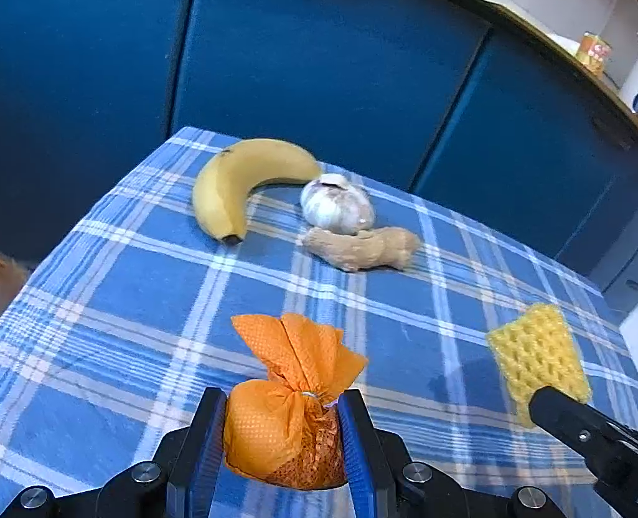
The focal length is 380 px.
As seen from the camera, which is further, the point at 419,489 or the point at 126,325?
the point at 126,325

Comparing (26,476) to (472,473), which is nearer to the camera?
(26,476)

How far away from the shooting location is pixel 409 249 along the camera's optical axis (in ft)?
0.908

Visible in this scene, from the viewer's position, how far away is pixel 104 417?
0.439ft

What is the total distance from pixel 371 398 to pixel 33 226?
1.935 feet

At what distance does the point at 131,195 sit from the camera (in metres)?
0.252

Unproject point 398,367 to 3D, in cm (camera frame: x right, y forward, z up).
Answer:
(4.6, 21.1, -6.1)

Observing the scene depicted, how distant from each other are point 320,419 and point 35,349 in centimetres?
13.8

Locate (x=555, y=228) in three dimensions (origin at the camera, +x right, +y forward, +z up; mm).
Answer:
(522, 732, 80)

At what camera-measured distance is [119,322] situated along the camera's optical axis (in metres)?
0.173

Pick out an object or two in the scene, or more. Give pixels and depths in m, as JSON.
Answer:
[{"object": "banana", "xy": [245, 183], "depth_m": 0.268}, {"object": "ginger root", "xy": [362, 248], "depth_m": 0.258}, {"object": "garlic bulb", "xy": [337, 203], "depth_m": 0.272}, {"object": "orange tied trash bag", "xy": [289, 423], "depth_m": 0.108}, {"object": "blue plaid tablecloth", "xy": [145, 323], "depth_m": 0.178}]

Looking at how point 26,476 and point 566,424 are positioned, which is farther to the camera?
point 566,424

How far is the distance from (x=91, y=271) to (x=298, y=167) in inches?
7.30

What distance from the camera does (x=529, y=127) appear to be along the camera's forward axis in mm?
552

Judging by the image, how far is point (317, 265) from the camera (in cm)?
25.5

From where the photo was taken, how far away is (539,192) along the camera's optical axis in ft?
2.141

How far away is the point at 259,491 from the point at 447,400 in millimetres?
122

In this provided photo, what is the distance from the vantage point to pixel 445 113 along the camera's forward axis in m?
0.523
